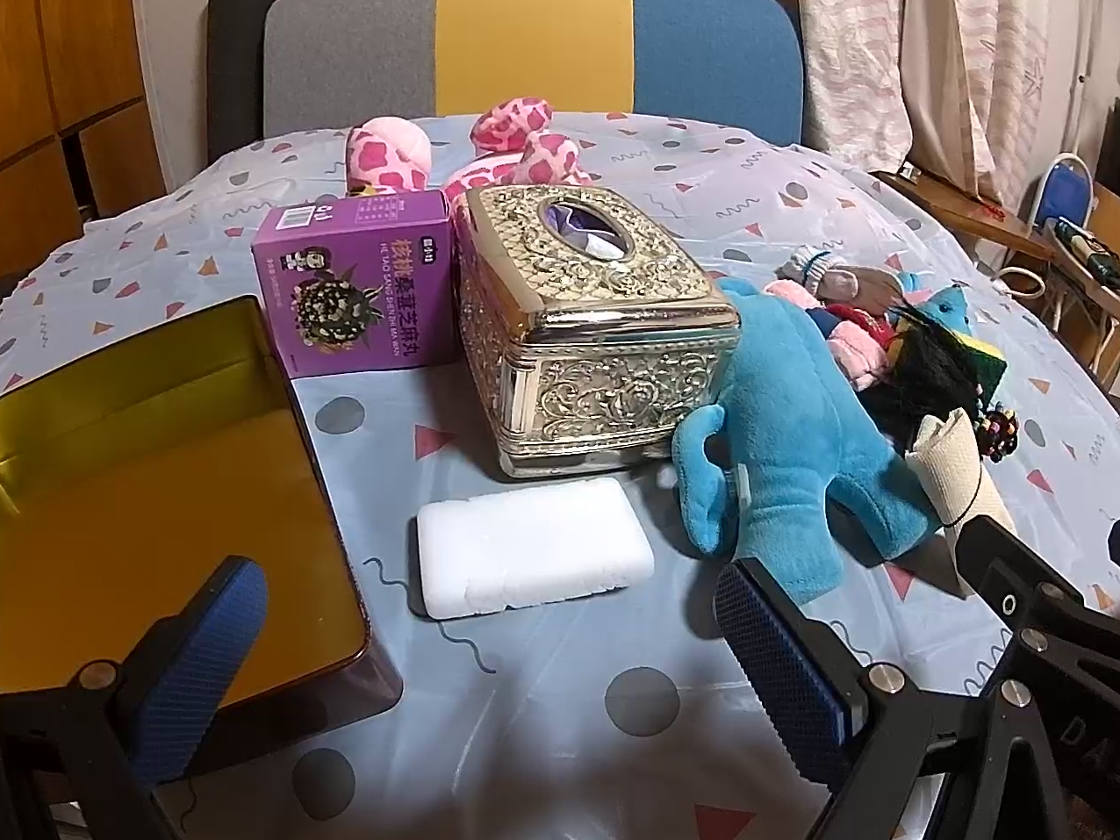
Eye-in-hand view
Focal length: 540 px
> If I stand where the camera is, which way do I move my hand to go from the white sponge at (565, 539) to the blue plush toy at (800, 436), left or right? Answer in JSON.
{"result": "right"}
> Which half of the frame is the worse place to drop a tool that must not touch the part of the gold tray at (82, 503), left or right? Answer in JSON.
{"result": "left"}
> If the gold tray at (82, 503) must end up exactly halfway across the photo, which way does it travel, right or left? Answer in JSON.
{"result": "right"}
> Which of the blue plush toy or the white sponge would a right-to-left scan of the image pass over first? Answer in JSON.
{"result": "the blue plush toy"}
